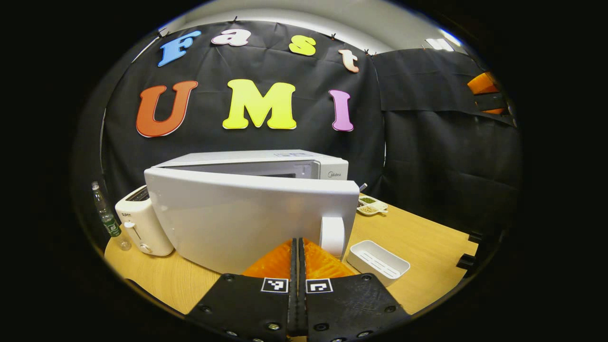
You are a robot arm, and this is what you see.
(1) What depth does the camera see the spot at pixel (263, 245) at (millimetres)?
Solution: 150 millimetres
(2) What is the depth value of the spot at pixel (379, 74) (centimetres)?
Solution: 82.7 centimetres
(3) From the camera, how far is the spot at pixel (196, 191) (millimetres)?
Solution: 131 millimetres
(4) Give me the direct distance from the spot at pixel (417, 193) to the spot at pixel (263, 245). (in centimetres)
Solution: 109.8 centimetres
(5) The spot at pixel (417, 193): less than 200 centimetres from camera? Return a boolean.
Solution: True
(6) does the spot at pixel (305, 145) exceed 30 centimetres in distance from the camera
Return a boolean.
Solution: True
